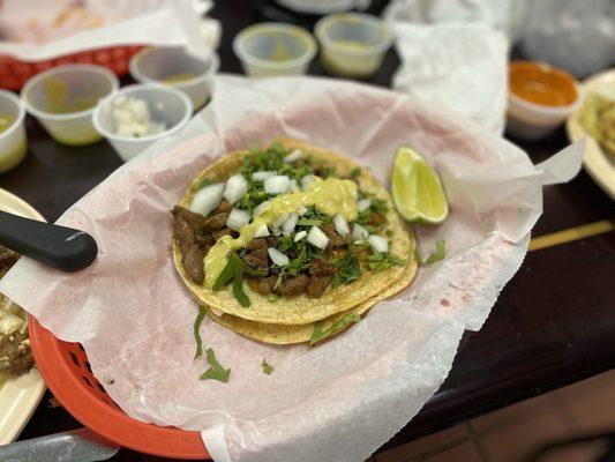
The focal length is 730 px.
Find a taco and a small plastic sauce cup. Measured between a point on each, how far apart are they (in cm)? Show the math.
Taco: at (289, 239), depth ≈ 41.2 cm
Small plastic sauce cup: at (158, 110), depth ≈ 51.7 cm
Offset in the image plane ≈ 13.2 cm
Depth offset = 51.7 - 41.2 = 10.5 cm
Total distance = sqrt(offset in the image plane^2 + depth offset^2) = sqrt(13.2^2 + 10.5^2) = 16.9 cm
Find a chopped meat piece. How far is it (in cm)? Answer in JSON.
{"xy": [194, 263], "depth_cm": 41.3}
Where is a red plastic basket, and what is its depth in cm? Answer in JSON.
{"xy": [100, 404], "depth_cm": 34.6}
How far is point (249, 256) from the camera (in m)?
0.412
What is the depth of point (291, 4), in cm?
66.0
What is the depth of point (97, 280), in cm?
39.0
